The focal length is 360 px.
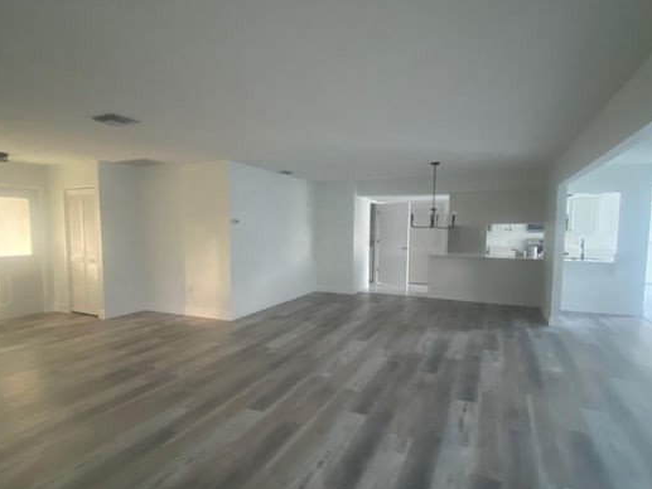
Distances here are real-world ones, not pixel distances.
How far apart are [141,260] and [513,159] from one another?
6638mm

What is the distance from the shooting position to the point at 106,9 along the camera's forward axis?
176 cm

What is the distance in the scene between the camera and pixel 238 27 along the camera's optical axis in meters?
1.92

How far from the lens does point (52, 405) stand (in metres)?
2.97

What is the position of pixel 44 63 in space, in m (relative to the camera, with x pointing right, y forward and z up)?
(-1.82, 2.31, 1.16)

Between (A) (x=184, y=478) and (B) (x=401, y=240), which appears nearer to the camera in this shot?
(A) (x=184, y=478)

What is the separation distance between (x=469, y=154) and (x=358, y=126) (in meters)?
2.36

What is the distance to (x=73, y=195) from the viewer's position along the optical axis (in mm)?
6268

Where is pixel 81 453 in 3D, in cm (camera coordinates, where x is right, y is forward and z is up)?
(-168, 233, -143)

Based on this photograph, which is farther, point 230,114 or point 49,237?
point 49,237

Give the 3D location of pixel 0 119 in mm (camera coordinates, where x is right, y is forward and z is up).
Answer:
(-3188, 3462, 1219)

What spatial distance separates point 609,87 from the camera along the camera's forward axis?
2723mm

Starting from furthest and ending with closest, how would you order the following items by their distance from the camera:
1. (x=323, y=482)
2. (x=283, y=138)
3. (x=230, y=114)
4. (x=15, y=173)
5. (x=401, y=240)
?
(x=401, y=240) > (x=15, y=173) > (x=283, y=138) > (x=230, y=114) > (x=323, y=482)

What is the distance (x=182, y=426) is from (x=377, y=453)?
1491 mm

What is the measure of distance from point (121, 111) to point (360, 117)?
218 centimetres

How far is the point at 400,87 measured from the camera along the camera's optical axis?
2.74 metres

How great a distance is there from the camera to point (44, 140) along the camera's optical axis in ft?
14.2

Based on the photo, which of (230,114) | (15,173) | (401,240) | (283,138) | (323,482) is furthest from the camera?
(401,240)

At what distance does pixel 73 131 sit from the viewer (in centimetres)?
392

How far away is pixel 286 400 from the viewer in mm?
3101

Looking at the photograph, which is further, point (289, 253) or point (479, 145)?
point (289, 253)

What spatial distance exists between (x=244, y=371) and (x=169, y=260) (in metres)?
3.41

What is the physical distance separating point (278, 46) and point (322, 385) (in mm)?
2849
